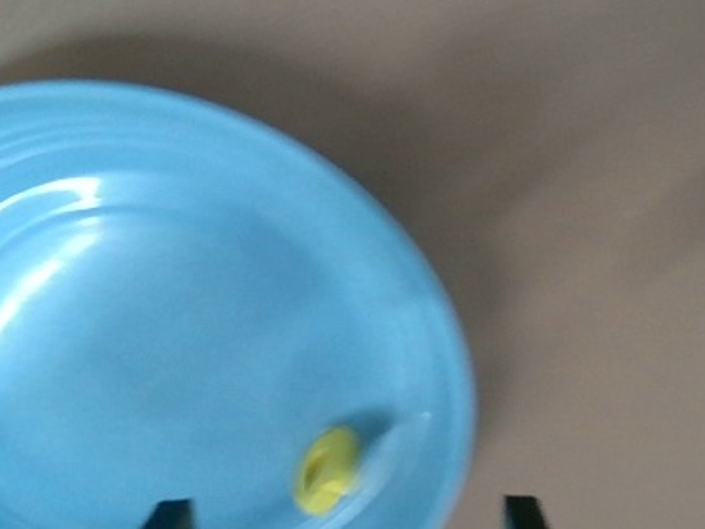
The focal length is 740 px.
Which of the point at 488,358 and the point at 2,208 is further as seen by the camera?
the point at 488,358

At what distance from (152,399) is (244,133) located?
97 millimetres

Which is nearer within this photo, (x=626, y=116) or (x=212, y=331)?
(x=626, y=116)

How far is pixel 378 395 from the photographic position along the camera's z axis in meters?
0.23

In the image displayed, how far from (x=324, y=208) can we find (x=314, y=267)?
0.02 metres

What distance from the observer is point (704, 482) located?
25.2 centimetres

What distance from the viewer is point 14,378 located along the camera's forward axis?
0.23m

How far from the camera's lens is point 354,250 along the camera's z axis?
20.7 centimetres

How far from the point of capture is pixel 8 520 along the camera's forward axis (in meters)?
0.25

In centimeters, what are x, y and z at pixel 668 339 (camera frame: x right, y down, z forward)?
(10.1, 2.4, 22.9)

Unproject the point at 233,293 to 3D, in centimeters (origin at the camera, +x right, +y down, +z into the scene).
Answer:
(-3.5, 0.9, 22.0)

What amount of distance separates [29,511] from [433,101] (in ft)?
0.62

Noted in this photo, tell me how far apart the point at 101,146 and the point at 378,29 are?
8.0 cm

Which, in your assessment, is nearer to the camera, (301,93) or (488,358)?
(301,93)

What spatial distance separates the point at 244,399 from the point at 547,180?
0.379ft

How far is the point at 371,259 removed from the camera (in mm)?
207

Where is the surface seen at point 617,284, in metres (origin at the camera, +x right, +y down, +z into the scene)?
(0.082, 0.006, 0.222)

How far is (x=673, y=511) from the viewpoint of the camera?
0.846 feet

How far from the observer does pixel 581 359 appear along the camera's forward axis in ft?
0.77

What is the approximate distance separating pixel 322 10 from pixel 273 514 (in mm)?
166

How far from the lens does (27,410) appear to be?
9.38 inches
